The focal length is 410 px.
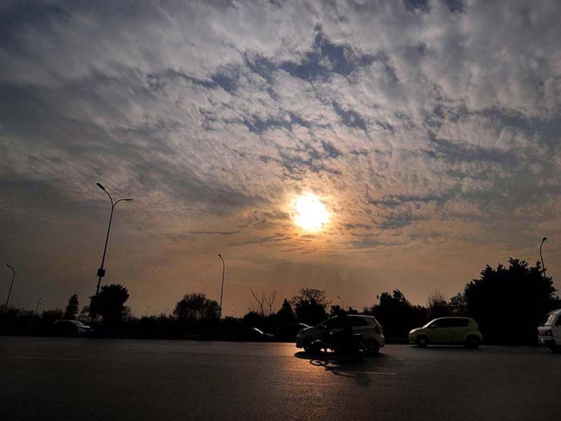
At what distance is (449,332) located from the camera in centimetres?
2311

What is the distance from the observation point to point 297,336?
19.8 m

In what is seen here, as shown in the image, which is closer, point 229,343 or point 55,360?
point 55,360

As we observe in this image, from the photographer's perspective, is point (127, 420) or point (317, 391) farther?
point (317, 391)

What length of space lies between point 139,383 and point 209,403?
2.62 meters

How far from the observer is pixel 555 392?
7.94m

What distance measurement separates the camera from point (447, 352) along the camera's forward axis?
62.1 ft

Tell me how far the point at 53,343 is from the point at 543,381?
22752 mm

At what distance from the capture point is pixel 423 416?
5987 millimetres

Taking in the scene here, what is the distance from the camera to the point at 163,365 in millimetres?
12038

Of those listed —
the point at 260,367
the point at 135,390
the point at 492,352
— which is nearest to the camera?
the point at 135,390

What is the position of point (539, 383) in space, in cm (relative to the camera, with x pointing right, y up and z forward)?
(582, -389, 913)

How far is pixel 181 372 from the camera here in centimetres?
1047

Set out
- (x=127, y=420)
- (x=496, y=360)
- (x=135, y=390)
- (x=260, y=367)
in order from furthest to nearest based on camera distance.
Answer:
(x=496, y=360) > (x=260, y=367) > (x=135, y=390) > (x=127, y=420)

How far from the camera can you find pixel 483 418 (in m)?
5.92

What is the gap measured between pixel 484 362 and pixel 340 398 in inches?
352

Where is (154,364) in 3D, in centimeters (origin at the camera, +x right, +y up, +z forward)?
(-377, -462, 1218)

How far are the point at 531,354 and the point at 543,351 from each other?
3298 mm

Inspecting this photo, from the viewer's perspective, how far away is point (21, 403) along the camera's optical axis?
6.59 metres

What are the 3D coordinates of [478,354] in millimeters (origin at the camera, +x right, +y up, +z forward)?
(8505, -6204, 17471)

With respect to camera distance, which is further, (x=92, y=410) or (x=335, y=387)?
(x=335, y=387)

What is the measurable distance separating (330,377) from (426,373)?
270cm

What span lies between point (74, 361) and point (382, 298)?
48.3 metres
